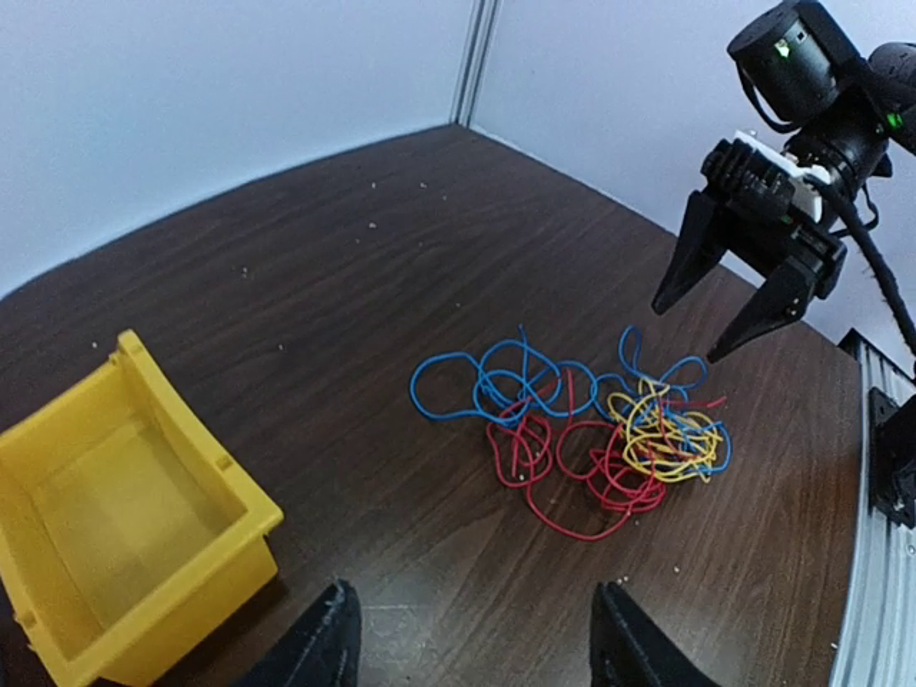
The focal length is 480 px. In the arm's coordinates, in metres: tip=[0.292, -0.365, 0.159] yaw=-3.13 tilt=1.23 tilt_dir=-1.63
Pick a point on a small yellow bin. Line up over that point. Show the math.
Small yellow bin: pixel (135, 525)
Going straight down, the gripper lands at: (408, 686)
Offset right in the image ≈ -0.163 m
Offset up in the image ≈ 0.057 m
Image right, in the arm's axes = (cos(yaw), sin(yaw)) = (cos(-3.13), sin(-3.13)) = (-1.000, -0.012)
Image up, in the arm's axes = (-sin(yaw), cos(yaw)) = (0.012, -1.000)
Move = offset right × image right + offset up × image up = -0.163 × (-1.000, -0.012) + 0.057 × (0.012, -1.000) = (0.164, -0.055) m
New position = tip + move = (0.292, -0.365) + (0.164, -0.055) = (0.456, -0.420) m
Length of the move = √(0.164² + (-0.055)²) = 0.173 m
Lined up before moving (within 0.02 m)? 0.173 ≥ 0.02, so no
